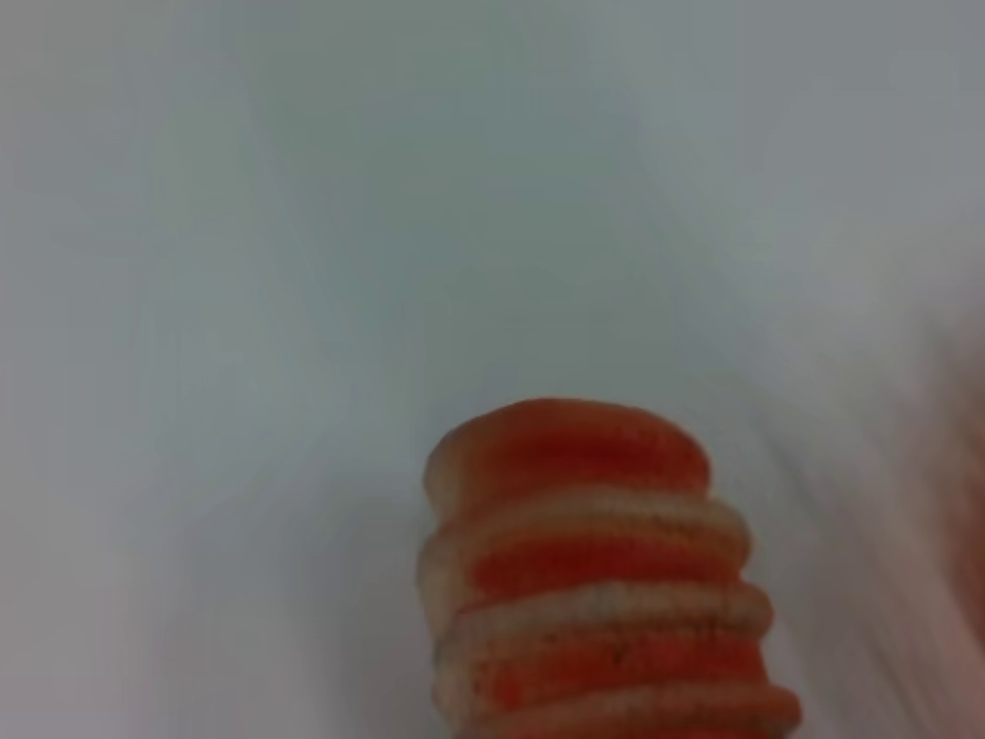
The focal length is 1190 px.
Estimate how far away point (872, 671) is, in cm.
24.7
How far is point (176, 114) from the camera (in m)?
0.272
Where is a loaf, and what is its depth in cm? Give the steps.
Location: (597, 583)
Opposite edges: (417, 568), (743, 568)
Size in pixels = 743 - 417 = 326 px
True size ≈ 5.7 cm
Distance = focal length × true size / size in pixels = 1190 × 5.7 / 326 = 20.8 cm
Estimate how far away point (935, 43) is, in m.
0.355
